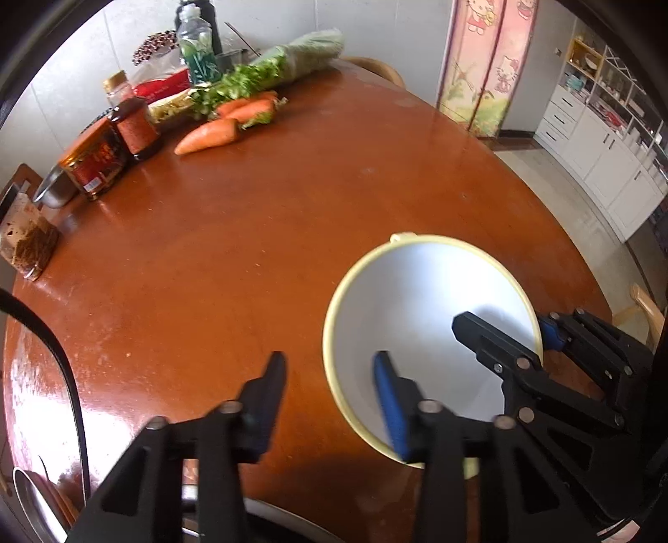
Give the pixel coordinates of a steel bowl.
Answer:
(52, 192)

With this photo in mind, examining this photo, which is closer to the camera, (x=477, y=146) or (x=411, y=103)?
(x=477, y=146)

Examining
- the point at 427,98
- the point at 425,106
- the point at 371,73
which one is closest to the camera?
the point at 425,106

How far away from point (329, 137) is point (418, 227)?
0.507 ft

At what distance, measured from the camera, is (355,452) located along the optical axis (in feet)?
0.41

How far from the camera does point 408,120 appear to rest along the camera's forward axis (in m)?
0.28

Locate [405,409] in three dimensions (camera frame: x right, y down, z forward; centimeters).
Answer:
(2.4, 3.9, 7.6)

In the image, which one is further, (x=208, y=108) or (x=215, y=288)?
(x=208, y=108)

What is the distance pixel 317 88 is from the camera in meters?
0.34

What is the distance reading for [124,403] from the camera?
0.430 ft

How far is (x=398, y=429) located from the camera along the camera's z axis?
73 millimetres

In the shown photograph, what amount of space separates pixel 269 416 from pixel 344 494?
0.08 metres

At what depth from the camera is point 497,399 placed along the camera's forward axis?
4.07 inches

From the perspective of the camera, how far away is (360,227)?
7.58 inches

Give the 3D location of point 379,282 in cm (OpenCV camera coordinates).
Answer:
(2.5, -0.5, 13.1)

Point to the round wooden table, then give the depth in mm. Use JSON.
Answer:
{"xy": [259, 234], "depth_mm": 192}

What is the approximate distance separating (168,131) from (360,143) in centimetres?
32.0

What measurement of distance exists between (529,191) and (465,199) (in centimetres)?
11.6

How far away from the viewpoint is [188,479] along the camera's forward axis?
112mm
